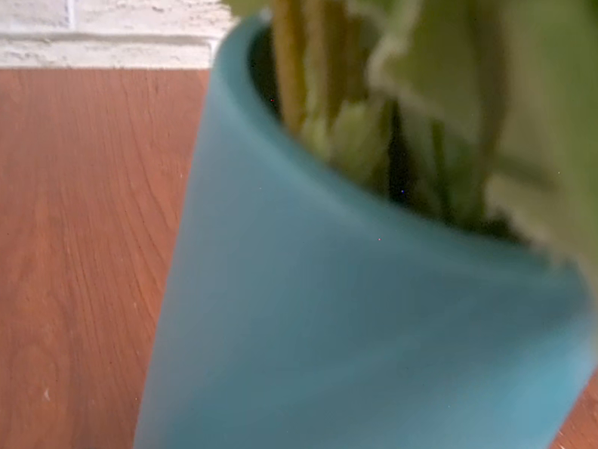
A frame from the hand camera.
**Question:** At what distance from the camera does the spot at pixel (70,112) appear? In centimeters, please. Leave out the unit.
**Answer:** 43.0

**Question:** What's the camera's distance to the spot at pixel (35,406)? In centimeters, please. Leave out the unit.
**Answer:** 26.0

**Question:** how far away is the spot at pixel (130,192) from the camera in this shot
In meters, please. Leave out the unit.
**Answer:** 0.376

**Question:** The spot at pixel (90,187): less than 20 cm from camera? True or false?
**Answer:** False.

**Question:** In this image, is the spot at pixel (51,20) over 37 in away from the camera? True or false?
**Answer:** False.

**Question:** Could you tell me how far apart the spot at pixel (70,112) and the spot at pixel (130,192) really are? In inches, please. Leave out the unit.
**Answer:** 4.1

